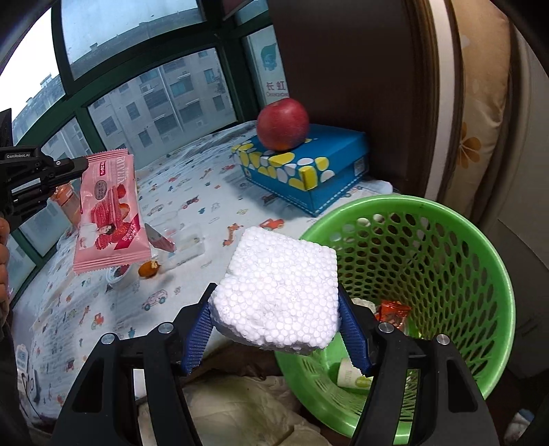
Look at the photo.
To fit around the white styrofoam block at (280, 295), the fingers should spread 2.5 inches.
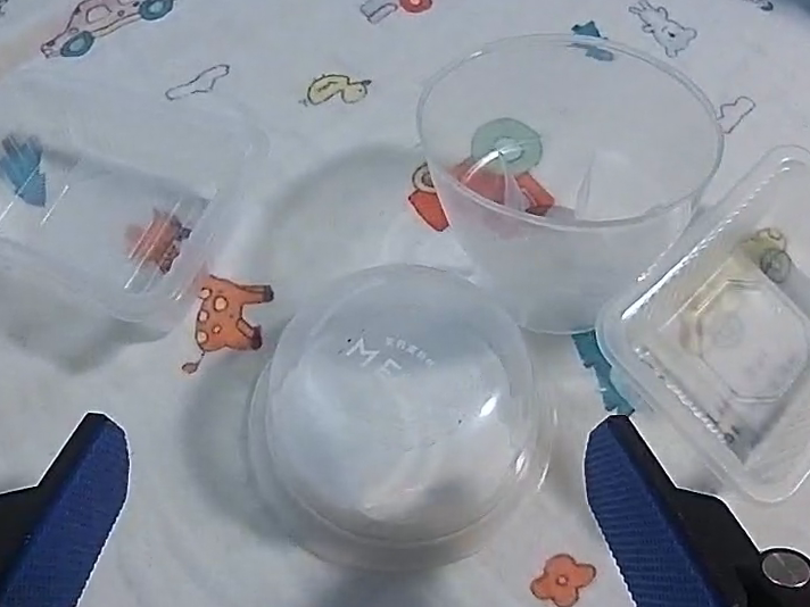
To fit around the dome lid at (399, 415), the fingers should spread 2.8 inches.
